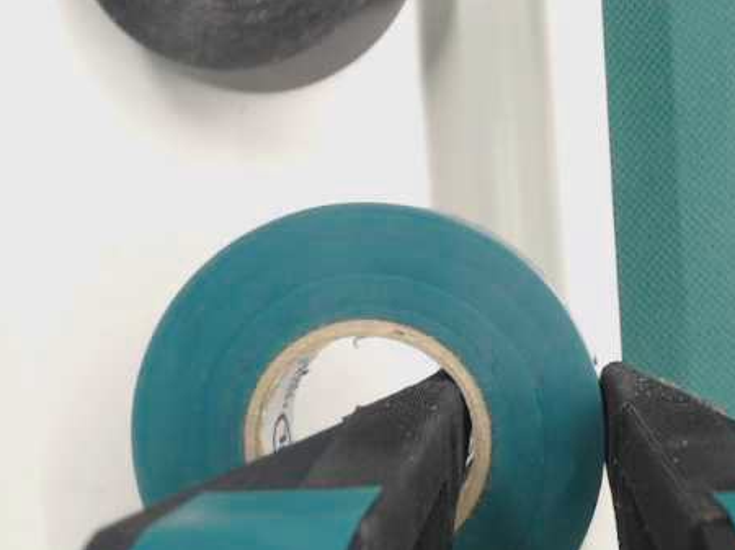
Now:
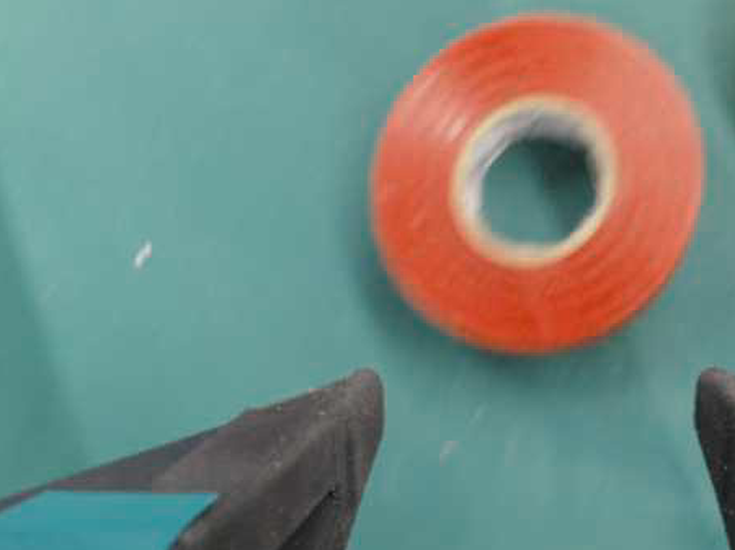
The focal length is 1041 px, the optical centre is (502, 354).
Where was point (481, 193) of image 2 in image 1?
out of view
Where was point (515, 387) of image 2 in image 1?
out of view
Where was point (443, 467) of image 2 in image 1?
out of view
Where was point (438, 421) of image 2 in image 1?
out of view
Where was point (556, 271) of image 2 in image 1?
out of view
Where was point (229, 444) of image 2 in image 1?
on the gripper
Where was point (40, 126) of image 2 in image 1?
out of view
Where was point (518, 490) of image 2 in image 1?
out of view
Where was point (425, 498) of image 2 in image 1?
out of view
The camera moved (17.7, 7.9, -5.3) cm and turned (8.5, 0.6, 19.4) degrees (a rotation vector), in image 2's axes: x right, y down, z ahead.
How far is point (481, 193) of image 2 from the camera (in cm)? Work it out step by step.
Same point in image 1: out of view, so can't triangulate
Depth by eye ≈ 25.2 cm
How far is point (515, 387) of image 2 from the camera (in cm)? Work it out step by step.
Same point in image 1: out of view, so can't triangulate
Depth by eye ≈ 24.6 cm
